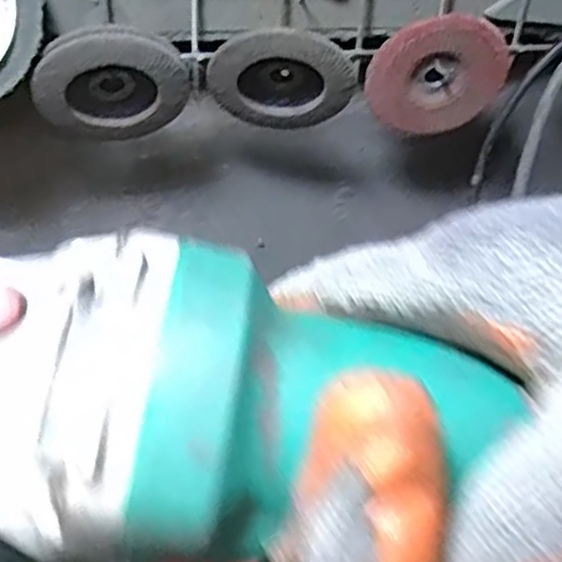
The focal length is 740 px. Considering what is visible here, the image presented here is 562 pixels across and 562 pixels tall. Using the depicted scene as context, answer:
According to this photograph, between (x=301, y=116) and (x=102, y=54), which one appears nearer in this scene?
(x=102, y=54)

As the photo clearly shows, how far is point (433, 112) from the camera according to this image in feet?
1.652

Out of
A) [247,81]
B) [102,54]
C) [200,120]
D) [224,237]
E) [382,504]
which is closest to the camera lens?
[382,504]

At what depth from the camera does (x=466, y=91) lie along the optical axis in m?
0.492

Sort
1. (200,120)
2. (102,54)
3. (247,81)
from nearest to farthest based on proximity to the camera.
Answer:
(102,54) → (247,81) → (200,120)

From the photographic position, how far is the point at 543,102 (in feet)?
1.647

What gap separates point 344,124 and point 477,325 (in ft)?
1.344

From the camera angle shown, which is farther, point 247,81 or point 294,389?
point 247,81

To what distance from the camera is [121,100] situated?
0.463 metres

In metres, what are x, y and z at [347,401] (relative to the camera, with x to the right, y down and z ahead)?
(0.013, 0.023, 0.142)

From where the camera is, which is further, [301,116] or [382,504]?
[301,116]

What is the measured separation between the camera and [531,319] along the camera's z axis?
0.155 m

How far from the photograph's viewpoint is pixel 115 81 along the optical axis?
454mm

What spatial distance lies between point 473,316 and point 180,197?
433 millimetres

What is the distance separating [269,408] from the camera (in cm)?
15.4

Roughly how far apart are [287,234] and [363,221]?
2.51 inches

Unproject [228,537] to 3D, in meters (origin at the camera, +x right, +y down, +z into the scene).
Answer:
(-0.011, 0.054, 0.158)

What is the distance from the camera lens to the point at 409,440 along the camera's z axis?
13.8 centimetres

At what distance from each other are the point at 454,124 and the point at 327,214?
13.9 centimetres

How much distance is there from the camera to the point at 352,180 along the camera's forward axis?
589 millimetres

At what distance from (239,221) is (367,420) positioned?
18.37 inches

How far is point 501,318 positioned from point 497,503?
0.038m

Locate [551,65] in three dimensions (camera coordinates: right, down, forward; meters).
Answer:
(0.184, -0.146, 0.504)
